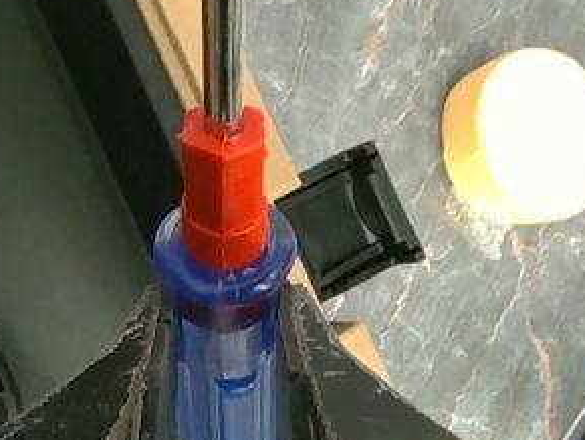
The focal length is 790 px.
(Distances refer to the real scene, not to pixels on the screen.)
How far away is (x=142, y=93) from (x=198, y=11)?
0.109 feet

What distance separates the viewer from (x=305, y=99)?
0.46 m

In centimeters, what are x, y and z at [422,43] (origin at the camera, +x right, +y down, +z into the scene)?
(8.2, -11.3, 50.7)

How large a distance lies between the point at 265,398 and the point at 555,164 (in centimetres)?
38.9

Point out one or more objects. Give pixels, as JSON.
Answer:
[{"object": "blue see-through plastic screwdriver", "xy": [224, 319]}]

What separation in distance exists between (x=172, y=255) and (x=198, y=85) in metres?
0.13

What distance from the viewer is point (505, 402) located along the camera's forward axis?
51.3cm

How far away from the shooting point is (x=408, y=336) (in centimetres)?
48.4

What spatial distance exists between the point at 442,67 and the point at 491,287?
144mm

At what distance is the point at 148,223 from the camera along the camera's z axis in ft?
0.89

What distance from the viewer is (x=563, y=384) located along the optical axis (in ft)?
1.76

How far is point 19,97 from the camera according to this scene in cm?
26.4

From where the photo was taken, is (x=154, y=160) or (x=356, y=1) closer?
(x=154, y=160)

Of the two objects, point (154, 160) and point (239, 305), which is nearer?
point (239, 305)

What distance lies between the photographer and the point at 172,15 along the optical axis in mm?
245

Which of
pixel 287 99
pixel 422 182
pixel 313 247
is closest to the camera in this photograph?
pixel 313 247

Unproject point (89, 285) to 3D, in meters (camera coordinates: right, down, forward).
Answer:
(-0.070, 0.023, 0.271)

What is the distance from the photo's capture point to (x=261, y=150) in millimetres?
114
